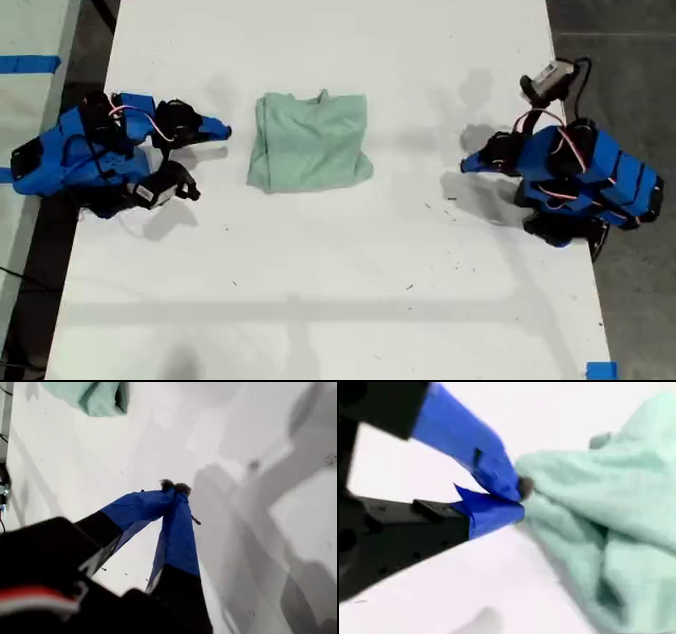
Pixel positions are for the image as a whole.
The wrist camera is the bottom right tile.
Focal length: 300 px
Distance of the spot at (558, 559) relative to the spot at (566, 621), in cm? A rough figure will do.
4 centimetres.

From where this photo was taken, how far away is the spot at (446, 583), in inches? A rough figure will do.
7 inches.

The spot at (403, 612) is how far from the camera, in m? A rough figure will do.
0.16 metres.

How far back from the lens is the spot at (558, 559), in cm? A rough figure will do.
18 centimetres.

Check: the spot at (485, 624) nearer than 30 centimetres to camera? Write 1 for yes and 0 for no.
1

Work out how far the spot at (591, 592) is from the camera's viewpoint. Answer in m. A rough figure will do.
0.14 metres.

